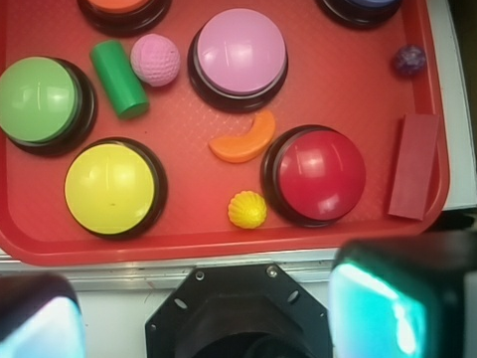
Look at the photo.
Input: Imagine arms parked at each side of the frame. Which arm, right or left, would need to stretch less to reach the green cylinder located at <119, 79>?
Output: Left
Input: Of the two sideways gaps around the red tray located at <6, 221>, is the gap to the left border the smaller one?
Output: Yes
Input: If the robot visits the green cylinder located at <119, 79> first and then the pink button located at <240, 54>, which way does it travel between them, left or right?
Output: Right
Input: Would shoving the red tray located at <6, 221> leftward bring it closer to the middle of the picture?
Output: No
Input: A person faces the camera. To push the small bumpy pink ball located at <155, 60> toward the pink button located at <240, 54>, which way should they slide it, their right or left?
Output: Left
